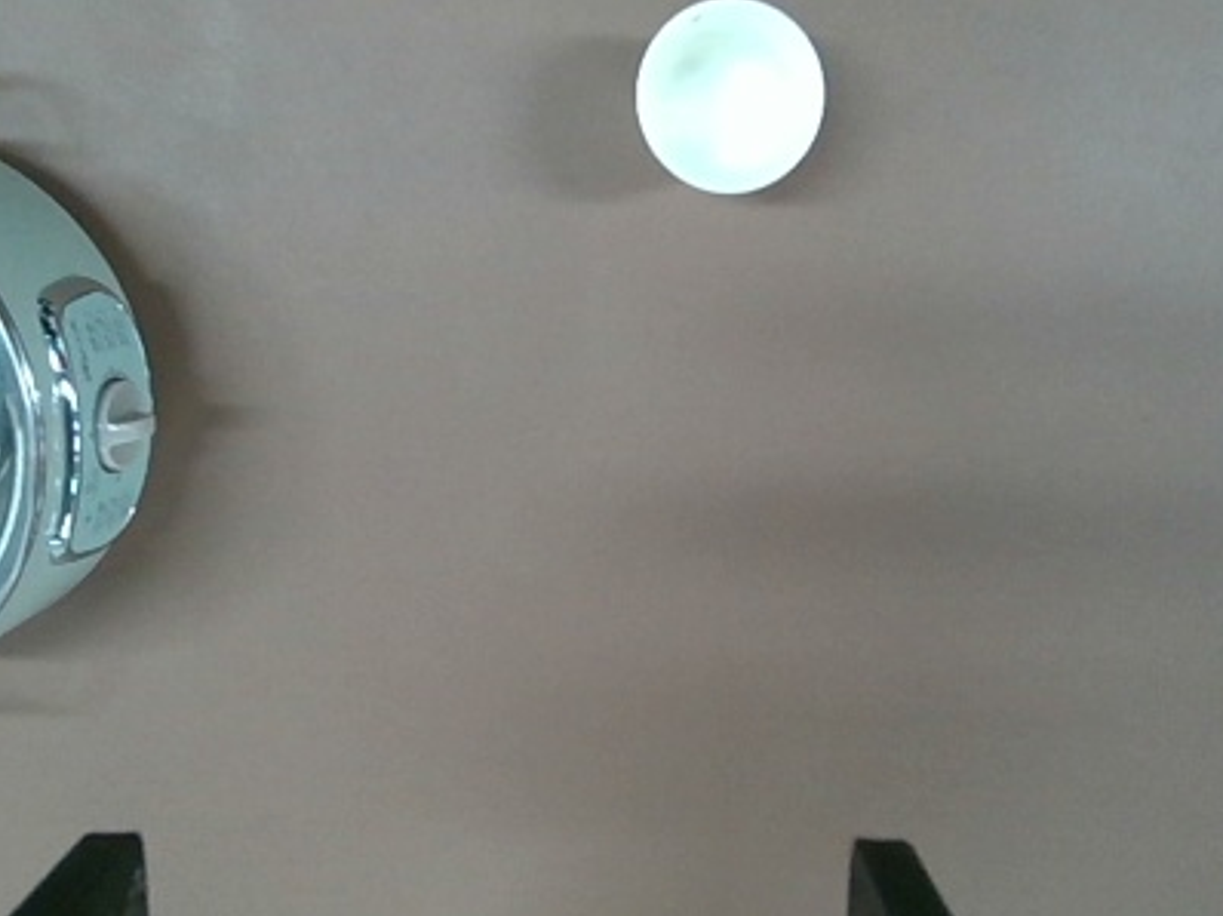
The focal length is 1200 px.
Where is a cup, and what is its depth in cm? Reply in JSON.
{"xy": [732, 93], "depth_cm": 54.1}
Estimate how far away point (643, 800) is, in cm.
64.1
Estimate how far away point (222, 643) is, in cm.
62.4
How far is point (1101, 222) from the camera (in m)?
0.58
